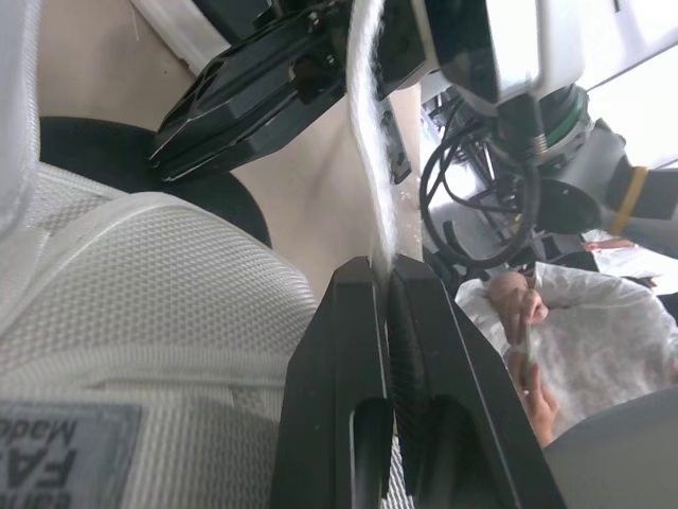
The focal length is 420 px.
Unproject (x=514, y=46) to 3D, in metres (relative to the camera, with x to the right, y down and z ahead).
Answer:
(0.041, -0.048, 0.100)

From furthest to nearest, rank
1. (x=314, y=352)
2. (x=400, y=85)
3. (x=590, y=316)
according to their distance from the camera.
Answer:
(x=590, y=316), (x=400, y=85), (x=314, y=352)

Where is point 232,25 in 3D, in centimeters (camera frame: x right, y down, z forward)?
(-5.3, -10.5, 19.7)

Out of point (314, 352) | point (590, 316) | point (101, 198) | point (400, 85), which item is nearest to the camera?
point (314, 352)

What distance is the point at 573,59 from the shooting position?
0.342 ft

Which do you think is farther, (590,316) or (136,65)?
(590,316)

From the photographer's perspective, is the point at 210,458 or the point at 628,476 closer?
the point at 210,458

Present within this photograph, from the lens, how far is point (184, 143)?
5.22 inches

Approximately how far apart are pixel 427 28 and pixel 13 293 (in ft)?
0.425

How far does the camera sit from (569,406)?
0.846 m

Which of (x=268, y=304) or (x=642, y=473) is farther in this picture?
(x=642, y=473)

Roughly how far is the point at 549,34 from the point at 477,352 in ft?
0.264

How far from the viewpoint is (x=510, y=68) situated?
102mm

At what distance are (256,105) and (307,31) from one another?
3.0 centimetres

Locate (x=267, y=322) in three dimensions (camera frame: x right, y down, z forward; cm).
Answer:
(-1.8, 1.7, 9.8)

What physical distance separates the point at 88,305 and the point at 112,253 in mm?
14

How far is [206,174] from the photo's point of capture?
14.2 centimetres

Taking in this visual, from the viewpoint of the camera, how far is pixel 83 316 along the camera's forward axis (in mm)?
77

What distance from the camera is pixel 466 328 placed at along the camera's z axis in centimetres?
6.7

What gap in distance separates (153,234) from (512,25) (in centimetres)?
9.7

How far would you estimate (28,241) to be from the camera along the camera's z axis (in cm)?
8.3

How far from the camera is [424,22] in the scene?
13.2 centimetres

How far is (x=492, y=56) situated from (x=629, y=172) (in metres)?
0.230
